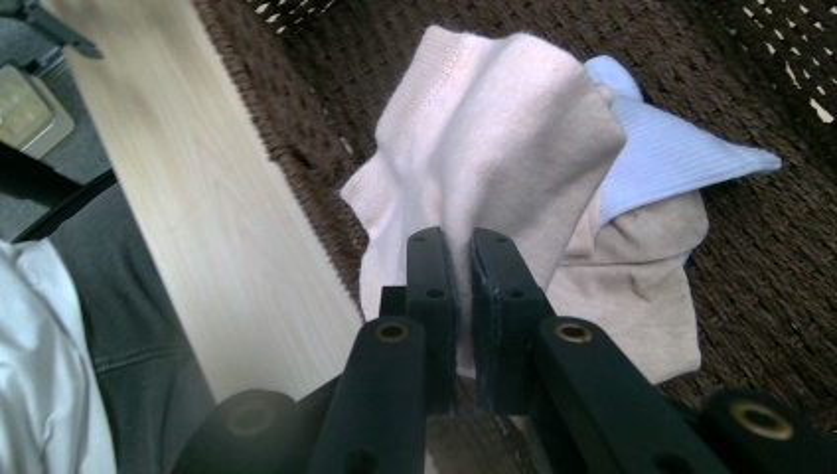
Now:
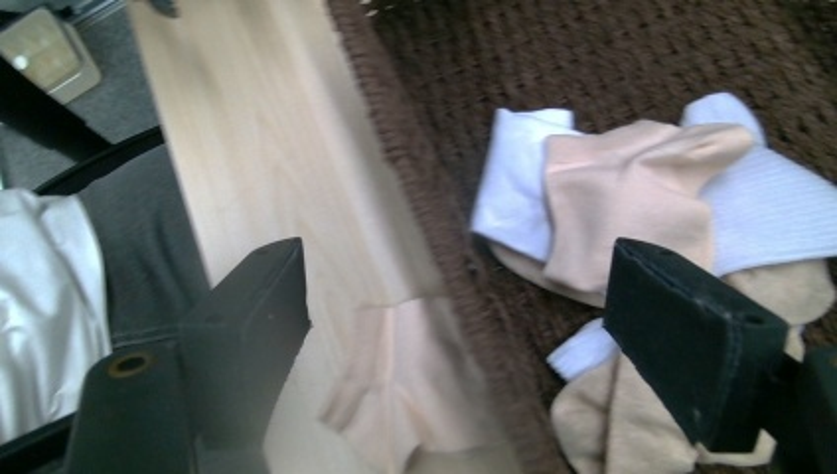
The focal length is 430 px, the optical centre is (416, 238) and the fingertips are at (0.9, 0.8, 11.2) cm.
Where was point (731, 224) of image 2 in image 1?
[613, 173]
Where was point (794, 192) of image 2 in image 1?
[661, 137]
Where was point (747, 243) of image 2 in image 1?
[626, 189]
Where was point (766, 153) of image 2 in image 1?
[636, 105]
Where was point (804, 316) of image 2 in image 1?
[681, 247]
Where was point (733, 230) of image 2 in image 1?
[615, 178]
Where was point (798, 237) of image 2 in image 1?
[666, 177]
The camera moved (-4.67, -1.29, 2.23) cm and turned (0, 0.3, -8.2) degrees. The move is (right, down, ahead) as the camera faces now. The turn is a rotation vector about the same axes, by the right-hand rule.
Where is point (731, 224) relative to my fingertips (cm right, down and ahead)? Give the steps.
Same point in image 1: (613, 173)
Lens distortion: small
With the camera's turn undone = (613, 173) rotated by (0, -0.3, 8.2) degrees = (618, 202)
Parallax in x = 618 - 731 = -113 px
Pixels from centre = 618 - 416 = 202 px
Depth = (focal length * move right - pixels from centre * move ahead) / parallax = (430 * (-4.67) - 202 * 2.23) / (-113) = (-2008.1 - 450.46) / (-113) = -2458.56 / (-113) = 21.8 cm
Right of the camera = (x - centre x) * depth / focal length = (731 - 416) * 21.8 / 430 = 16.0 cm
Down from the camera = (y - centre y) * depth / focal length = (224 - 238) * 21.8 / 430 = -0.7 cm
From the fingertips = (right, down, depth) - fingertips = (16.0, -0.7, 21.8) - (0.9, 0.8, 11.2) = (15.1, -1.5, 10.6) cm
Would closing now pinch that exact spot? no
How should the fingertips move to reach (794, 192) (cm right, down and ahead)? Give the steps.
Same point in image 1: (661, 137)
Lens distortion: small
With the camera's turn undone = (661, 137) rotated by (0, -0.3, 8.2) degrees = (670, 173)
Parallax in x = 670 - 794 = -124 px
Pixels from centre = 670 - 416 = 254 px
Depth = (focal length * move right - pixels from centre * move ahead) / parallax = (430 * (-4.67) - 254 * 2.23) / (-124) = (-2008.1 - 566.42) / (-124) = -2574.52 / (-124) = 20.8 cm
Right of the camera: about 18.5 cm
Down from the camera: about -2.2 cm
From the fingertips = (right, down, depth) - fingertips = (18.5, -2.2, 20.8) - (0.9, 0.8, 11.2) = (17.6, -3.0, 9.6) cm
Would closing now pinch that exact spot? no
